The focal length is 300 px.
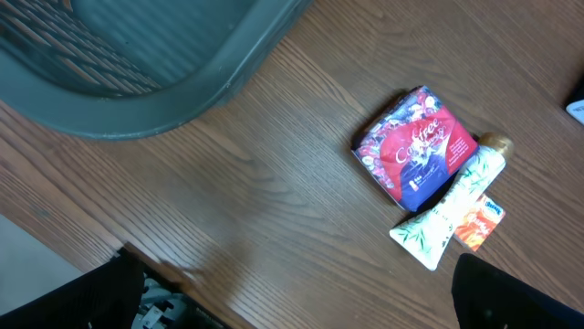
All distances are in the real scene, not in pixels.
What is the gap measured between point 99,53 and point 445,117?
41.8cm

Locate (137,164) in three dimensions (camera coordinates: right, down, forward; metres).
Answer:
(-0.210, 0.000, 0.396)

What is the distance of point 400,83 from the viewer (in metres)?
0.435

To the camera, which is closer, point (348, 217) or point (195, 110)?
point (195, 110)

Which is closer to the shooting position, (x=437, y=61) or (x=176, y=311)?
(x=176, y=311)

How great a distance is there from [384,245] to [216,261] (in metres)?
0.246

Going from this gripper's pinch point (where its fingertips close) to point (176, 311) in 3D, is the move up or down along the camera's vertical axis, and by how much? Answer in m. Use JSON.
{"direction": "down", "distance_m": 0.153}

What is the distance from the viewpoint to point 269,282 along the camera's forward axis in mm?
424

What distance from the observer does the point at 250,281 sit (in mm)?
421

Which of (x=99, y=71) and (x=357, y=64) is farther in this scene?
(x=357, y=64)

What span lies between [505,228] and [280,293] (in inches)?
14.50

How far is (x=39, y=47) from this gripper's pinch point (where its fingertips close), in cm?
23.7

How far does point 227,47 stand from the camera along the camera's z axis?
0.610 ft

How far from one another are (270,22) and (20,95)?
15.4 centimetres

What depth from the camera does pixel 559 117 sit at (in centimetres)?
46.9

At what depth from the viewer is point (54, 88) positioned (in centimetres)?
17.4

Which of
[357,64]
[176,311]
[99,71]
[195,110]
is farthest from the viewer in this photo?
[357,64]

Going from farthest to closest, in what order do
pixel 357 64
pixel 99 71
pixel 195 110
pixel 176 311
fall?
pixel 357 64, pixel 176 311, pixel 99 71, pixel 195 110

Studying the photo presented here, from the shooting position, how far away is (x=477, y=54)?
448 millimetres

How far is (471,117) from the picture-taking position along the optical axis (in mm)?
451

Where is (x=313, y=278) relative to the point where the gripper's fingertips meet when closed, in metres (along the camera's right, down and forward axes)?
(0.030, 0.131, 0.336)

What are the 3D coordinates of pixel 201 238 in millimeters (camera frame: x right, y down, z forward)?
(-128, 102, 410)

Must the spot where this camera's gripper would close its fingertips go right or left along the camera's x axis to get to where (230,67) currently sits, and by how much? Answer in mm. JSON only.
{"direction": "left", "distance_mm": 39}

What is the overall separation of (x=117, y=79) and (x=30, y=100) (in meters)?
0.115

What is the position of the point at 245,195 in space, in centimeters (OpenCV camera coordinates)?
(-6.8, 4.2, 41.4)

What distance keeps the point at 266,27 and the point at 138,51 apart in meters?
0.287

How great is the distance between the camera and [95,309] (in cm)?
7.0
